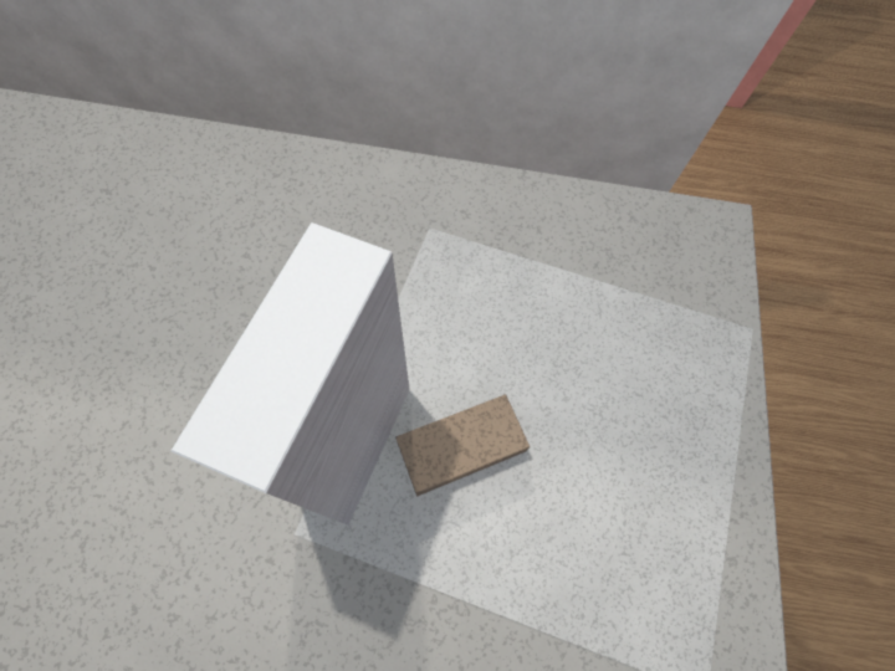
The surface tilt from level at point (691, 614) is 0 deg.
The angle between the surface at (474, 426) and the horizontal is 0 deg.
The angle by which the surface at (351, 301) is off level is 0 deg.
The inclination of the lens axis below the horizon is 67 deg.
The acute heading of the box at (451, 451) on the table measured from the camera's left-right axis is 22 deg.
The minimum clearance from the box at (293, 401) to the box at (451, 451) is 0.8 cm.
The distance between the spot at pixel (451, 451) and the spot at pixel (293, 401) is 21.2 cm.
